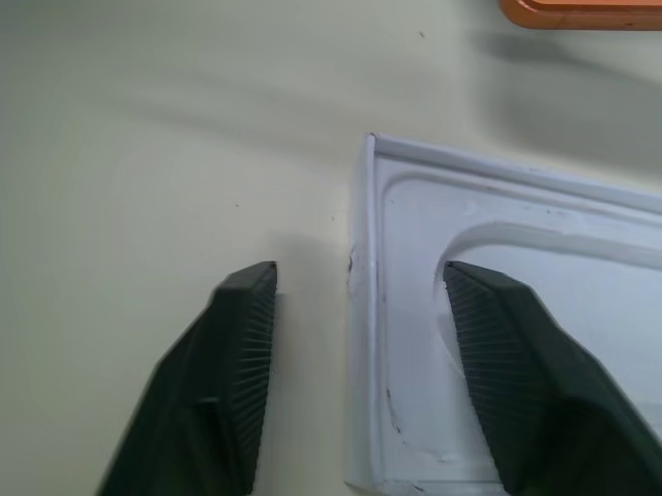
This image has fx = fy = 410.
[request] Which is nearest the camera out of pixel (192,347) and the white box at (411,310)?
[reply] pixel (192,347)
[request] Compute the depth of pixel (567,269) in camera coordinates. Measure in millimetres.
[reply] 120 mm
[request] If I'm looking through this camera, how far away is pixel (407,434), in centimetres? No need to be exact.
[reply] 8 cm
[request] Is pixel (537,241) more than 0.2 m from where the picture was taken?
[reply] no
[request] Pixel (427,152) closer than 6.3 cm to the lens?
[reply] no
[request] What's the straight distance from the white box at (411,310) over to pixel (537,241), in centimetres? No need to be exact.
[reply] 5 cm
